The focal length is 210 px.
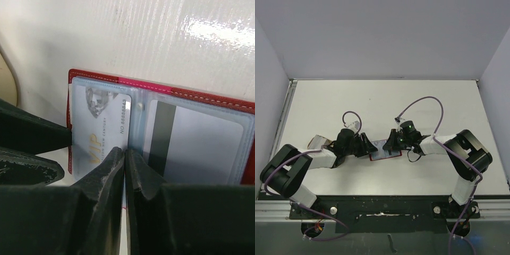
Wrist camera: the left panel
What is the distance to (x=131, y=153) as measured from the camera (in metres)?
0.13

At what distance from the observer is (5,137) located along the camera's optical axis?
0.18 metres

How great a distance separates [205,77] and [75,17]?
12.1 centimetres

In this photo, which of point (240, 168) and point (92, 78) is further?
point (92, 78)

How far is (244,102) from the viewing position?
0.331 ft

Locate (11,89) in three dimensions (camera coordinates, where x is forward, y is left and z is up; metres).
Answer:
(0.257, 0.143, 0.046)

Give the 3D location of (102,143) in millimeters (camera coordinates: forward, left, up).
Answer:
(164, 19, -13)

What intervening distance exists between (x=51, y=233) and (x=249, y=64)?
10.7cm

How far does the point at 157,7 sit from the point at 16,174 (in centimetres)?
14.4

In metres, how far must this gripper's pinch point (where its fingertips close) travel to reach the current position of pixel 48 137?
0.08

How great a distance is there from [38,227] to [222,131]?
9.9 centimetres

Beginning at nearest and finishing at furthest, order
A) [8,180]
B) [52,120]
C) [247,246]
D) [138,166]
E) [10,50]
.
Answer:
[247,246] → [138,166] → [8,180] → [52,120] → [10,50]

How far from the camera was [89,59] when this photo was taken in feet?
0.55

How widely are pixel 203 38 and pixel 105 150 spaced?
10.3 cm

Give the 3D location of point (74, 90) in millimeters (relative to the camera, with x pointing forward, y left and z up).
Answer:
(174, 44, 31)

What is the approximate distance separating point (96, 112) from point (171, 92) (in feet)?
0.21

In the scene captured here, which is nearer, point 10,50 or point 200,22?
point 200,22

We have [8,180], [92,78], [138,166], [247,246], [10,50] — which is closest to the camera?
[247,246]

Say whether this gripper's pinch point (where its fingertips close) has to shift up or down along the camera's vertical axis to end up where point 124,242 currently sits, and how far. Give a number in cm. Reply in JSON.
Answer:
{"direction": "down", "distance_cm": 8.5}

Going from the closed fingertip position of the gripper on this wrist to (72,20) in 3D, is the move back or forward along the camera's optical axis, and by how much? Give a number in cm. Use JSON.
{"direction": "forward", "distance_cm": 2.4}

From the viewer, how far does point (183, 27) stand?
0.12 meters

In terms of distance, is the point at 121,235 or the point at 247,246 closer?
the point at 247,246

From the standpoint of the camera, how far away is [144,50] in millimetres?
134

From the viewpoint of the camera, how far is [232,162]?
106 millimetres

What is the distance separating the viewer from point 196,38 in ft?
0.37

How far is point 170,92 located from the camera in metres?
0.12

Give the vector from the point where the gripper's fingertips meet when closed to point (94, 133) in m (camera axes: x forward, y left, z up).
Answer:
(0.018, 0.025, 0.013)
